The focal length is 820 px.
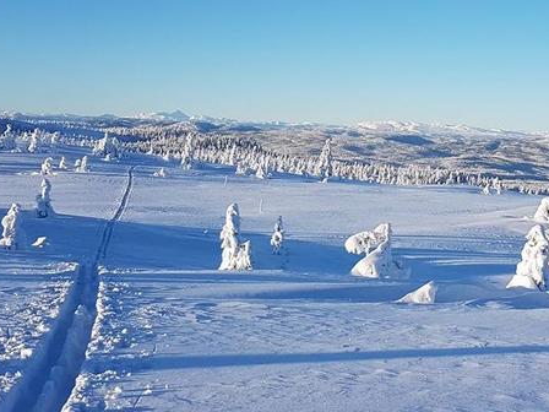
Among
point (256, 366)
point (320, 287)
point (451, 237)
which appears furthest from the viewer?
point (451, 237)

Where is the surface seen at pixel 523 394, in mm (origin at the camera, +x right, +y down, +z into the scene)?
(3831, 2898, 12238)

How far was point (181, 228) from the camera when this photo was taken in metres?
58.6

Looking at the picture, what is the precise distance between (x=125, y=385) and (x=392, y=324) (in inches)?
321

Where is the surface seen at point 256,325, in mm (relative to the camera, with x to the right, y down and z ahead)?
(-377, 2657, 18279)

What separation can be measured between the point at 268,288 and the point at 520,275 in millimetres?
10680

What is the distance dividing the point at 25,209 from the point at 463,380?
5210 cm

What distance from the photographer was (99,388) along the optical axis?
1225cm

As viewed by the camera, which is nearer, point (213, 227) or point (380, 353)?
point (380, 353)

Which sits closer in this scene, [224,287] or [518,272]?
[224,287]

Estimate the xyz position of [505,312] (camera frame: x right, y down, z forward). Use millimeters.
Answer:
(6070, 2794, 20983)

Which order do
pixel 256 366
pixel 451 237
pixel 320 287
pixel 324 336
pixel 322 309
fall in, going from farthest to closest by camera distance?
pixel 451 237, pixel 320 287, pixel 322 309, pixel 324 336, pixel 256 366

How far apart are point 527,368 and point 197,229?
46.1 metres

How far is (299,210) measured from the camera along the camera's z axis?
257 feet

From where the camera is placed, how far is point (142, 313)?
764 inches

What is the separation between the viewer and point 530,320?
766 inches

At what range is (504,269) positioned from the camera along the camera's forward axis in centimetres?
4804

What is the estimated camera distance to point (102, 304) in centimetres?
2077

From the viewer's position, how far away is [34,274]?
1048 inches

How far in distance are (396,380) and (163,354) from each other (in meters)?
4.26

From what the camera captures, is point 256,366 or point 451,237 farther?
point 451,237

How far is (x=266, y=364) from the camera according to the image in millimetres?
14380

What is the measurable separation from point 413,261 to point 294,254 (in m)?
7.36
